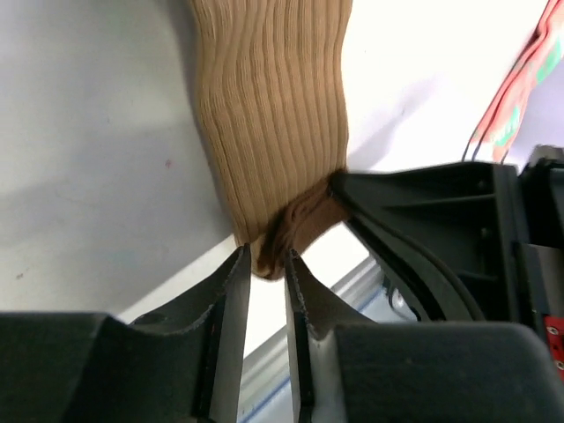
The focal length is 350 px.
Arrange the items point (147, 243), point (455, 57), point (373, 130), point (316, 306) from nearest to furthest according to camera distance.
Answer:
point (316, 306) < point (147, 243) < point (373, 130) < point (455, 57)

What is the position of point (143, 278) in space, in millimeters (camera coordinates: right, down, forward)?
(-54, 26, 135)

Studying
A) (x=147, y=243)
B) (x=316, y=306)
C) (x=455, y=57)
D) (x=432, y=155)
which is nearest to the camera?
(x=316, y=306)

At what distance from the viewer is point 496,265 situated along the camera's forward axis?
12.7 cm

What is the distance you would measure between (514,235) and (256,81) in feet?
0.362

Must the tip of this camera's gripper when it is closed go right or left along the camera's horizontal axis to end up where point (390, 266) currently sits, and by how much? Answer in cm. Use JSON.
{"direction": "right", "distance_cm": 5.9}

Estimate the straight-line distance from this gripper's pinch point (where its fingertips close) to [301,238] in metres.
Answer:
0.030

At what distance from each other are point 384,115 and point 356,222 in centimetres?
8.1

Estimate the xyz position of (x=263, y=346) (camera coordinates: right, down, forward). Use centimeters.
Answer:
(-1.3, 9.5, 24.5)

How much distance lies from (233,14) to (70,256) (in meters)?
0.092

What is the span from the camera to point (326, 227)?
0.184 m

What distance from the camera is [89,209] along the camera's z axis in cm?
10.7

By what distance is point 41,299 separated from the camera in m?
0.109

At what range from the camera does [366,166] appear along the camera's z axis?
23.3 cm

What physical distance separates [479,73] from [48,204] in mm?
354

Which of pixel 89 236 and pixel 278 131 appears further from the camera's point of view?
pixel 278 131

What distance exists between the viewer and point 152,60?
0.100 m

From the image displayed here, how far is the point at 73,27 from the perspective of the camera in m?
0.083

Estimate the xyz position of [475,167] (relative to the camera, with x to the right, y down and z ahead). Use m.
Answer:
(0.090, -0.021, 0.159)

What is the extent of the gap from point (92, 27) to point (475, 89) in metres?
0.345

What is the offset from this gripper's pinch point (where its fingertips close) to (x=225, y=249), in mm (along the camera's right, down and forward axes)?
(-20, -1, 15)

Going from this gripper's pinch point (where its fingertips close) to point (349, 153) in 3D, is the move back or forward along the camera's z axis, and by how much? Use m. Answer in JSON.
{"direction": "forward", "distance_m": 0.059}

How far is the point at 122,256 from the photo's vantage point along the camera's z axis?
0.406ft

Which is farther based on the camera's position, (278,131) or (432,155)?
(432,155)

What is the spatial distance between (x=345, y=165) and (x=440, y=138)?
174mm

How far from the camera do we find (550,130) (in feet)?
1.775

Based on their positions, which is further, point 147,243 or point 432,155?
point 432,155
